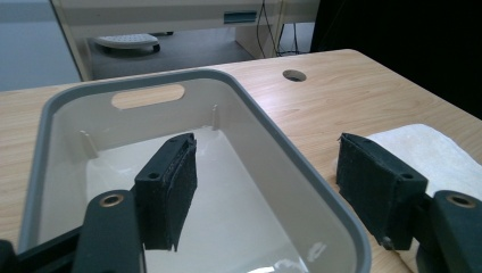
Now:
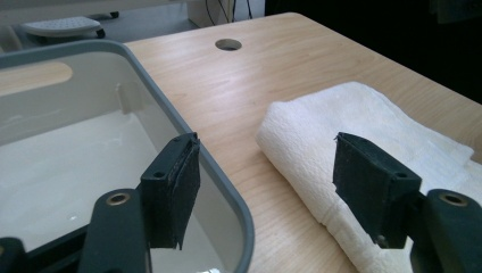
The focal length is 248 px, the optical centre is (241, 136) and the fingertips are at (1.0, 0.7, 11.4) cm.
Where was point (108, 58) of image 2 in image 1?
[214, 84]
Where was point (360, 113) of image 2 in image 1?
[430, 154]
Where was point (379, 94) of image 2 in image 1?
[446, 138]
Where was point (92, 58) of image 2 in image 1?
[202, 83]
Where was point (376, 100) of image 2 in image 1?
[445, 144]
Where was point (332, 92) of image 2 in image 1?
[403, 132]
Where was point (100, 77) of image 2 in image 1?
[202, 98]
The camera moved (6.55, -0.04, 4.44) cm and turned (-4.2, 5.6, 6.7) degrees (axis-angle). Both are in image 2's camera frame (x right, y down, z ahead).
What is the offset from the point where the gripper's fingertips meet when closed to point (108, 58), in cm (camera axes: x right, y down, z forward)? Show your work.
Same point in image 1: (214, 84)
Lens distortion: small
Corrected for the turn = (214, 84) rotated by (4.2, -5.6, -6.7) degrees = (181, 69)
Shift in x = 181 - 108 = 73 px
Pixels from centre = 181 - 241 = -60 px
Depth = (focal length × move right - pixels from centre × move ahead) / shift = (248 × 6.55 - (-60) × 4.44) / 73 = (1624.4 - (-266.4)) / 73 = 1890.8 / 73 = 25.9 cm
Right of the camera ≈ -14.0 cm
Down from the camera ≈ -8.3 cm
Offset = (right, down, depth) - fingertips = (-14.0, -8.3, 25.9) - (1.0, 0.7, 11.4) = (-15.0, -9.0, 14.5) cm
Between the fingers? no
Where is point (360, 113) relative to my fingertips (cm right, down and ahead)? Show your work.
Same point in image 1: (430, 154)
Lens distortion: small
Corrected for the turn = (430, 154) rotated by (4.2, -5.6, -6.7) degrees = (394, 116)
Shift in x = 394 - 360 = 34 px
Pixels from centre = 394 - 241 = 153 px
Depth = (focal length × move right - pixels from centre × move ahead) / shift = (248 × 6.55 - 153 × 4.44) / 34 = (1624.4 - 679.32) / 34 = 945.08 / 34 = 27.8 cm
Right of the camera ≈ 13.5 cm
Down from the camera ≈ -2.6 cm
Offset = (right, down, depth) - fingertips = (13.5, -2.6, 27.8) - (1.0, 0.7, 11.4) = (12.5, -3.3, 16.4) cm
Between the fingers? no
